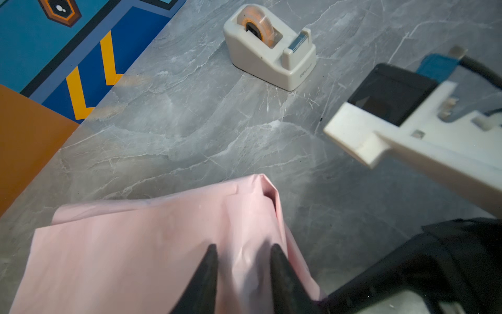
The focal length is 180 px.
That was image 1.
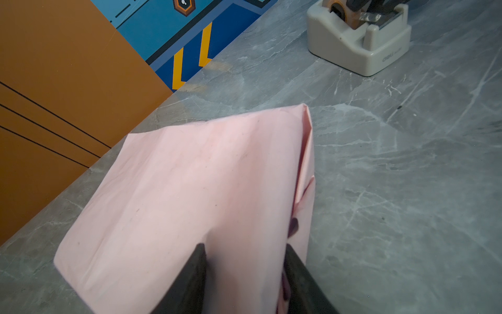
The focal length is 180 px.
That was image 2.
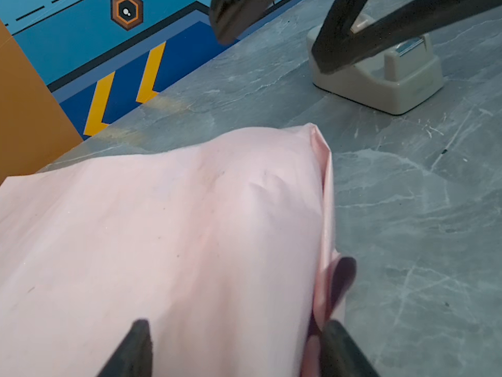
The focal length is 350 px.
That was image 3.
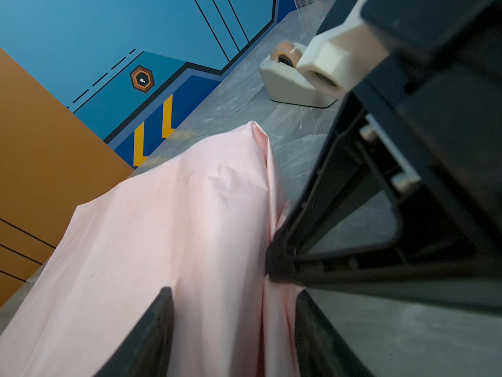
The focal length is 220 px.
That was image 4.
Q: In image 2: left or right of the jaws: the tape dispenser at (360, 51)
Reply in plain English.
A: Should be right.
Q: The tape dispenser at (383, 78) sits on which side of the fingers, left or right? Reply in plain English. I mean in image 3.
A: The answer is right.
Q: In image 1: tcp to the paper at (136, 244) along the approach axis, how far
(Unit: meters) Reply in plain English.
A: That'd be 0.018 meters.
